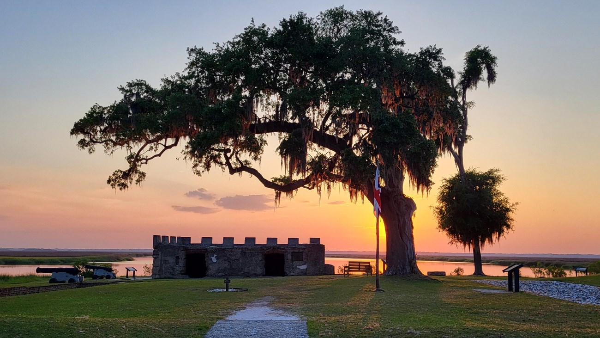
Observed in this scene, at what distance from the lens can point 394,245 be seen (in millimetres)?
27531

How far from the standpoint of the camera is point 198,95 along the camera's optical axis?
2961 centimetres

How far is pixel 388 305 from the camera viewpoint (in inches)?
602

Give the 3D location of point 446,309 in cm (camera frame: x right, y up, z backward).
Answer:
(425, -408, -1450)

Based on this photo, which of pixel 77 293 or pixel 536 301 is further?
pixel 77 293

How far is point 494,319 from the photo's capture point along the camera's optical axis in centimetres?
1256

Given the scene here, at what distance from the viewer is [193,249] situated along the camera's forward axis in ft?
112

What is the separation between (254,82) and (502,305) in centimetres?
1677

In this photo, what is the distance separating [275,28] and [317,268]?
16.5 m

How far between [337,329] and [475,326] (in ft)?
10.2

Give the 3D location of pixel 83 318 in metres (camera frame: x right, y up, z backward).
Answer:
(-5.34, -3.69, -12.31)

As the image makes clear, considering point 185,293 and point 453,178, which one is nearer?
point 185,293

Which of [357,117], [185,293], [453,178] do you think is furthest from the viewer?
[453,178]

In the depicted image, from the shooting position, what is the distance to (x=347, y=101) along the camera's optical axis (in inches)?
936

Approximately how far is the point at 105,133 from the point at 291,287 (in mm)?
14942

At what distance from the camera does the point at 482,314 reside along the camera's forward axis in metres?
13.5

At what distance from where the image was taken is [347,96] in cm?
2364

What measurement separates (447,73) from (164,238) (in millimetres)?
20656

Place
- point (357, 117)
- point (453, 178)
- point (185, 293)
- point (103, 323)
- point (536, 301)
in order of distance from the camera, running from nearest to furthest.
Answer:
1. point (103, 323)
2. point (536, 301)
3. point (185, 293)
4. point (357, 117)
5. point (453, 178)

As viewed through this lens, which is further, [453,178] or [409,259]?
[453,178]

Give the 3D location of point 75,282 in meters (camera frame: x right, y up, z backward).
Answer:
(-13.66, -6.88, -30.33)

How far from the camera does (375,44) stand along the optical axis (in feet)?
89.2

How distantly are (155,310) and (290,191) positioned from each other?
15.0 meters
